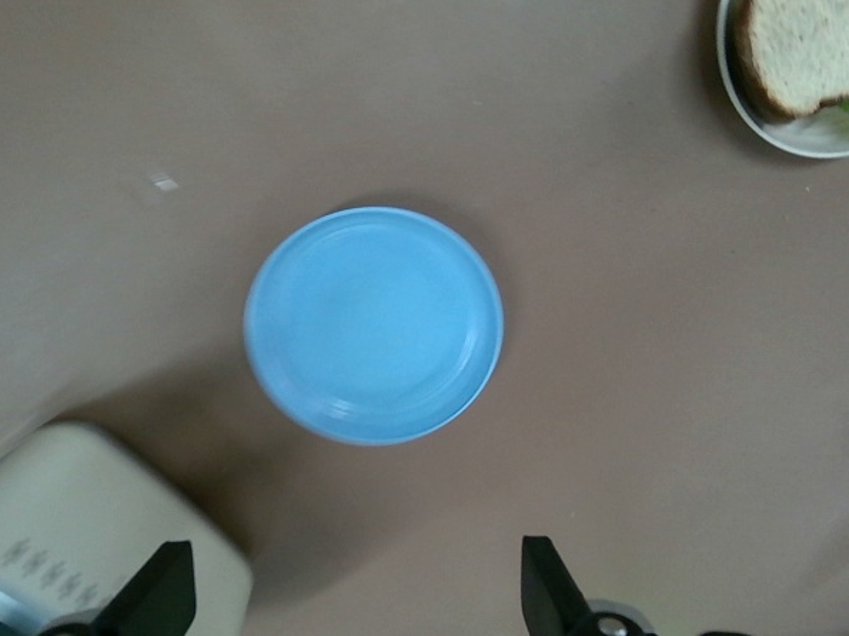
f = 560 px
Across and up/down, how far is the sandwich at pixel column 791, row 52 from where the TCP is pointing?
280 mm to the right; 241 mm up
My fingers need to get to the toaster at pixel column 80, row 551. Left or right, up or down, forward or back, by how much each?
209 mm to the left; 102 mm down; 207 mm forward
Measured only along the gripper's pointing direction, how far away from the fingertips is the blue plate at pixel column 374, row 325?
291 mm
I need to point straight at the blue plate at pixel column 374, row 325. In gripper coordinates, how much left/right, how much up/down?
8 mm to the left; 49 mm up
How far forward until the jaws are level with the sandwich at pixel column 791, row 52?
234 mm
